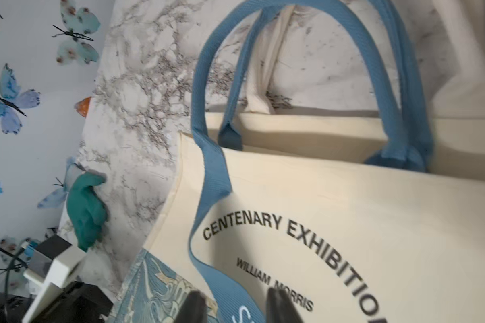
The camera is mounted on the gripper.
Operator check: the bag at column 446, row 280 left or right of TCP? right
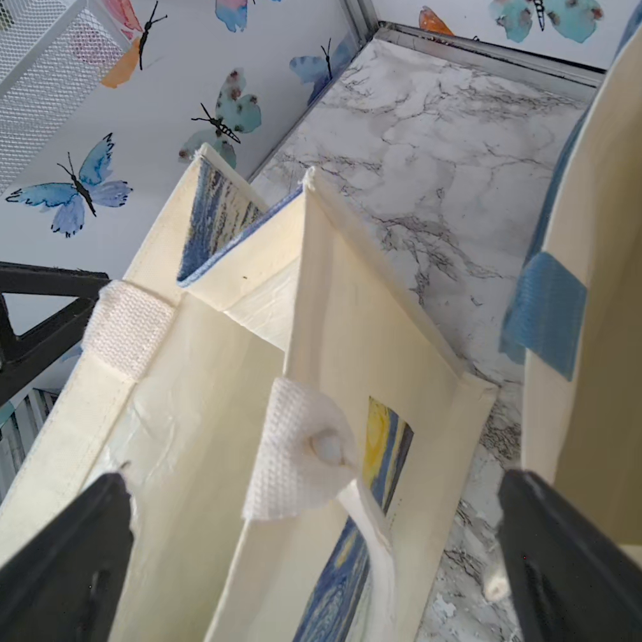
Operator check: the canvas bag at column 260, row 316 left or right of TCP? left
